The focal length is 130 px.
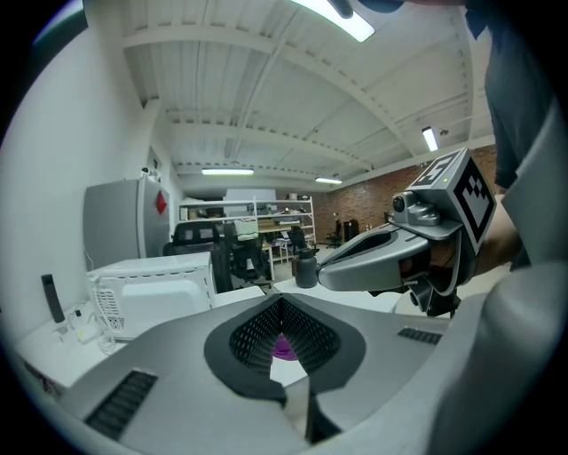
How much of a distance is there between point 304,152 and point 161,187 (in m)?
3.225

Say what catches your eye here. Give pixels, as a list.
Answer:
- cloth (285,347)

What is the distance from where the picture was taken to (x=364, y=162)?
3827mm

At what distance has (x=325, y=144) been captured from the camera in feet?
9.350

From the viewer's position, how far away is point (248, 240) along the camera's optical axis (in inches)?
75.97

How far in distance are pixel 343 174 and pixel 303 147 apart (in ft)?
8.438

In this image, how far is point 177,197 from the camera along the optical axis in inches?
113.63

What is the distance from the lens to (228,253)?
1075 millimetres

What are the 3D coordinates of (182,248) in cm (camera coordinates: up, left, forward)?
(-17.3, 74.7, 86.4)

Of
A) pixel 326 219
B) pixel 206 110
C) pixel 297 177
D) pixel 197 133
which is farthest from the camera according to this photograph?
pixel 326 219

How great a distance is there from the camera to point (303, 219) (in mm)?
4567

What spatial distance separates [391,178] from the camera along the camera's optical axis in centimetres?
355.2

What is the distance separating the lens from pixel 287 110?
1.786 m

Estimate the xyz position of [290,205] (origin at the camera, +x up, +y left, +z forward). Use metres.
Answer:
(0.675, -0.295, 4.536)

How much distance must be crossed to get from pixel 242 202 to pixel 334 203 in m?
3.804

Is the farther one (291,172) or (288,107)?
(291,172)

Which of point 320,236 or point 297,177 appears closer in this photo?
point 297,177

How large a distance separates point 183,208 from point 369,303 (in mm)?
3649
